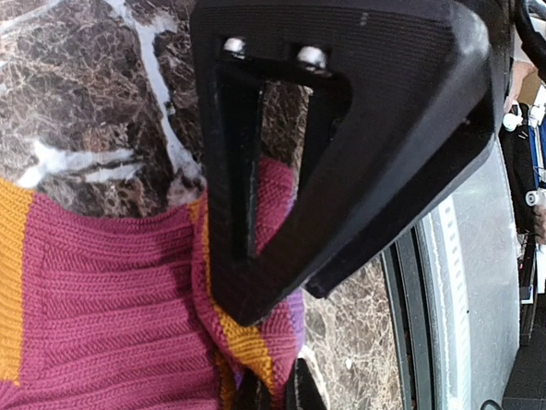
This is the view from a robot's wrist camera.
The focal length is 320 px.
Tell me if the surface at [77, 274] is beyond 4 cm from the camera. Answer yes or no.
Yes

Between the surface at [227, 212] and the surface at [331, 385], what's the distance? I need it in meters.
About 0.099 m.

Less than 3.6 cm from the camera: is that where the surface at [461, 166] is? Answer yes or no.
No

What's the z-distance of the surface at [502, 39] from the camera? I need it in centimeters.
It's about 4.1 cm away.

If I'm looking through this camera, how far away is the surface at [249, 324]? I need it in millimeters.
75 mm, roughly.

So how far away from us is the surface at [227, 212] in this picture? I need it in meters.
Approximately 0.074 m.

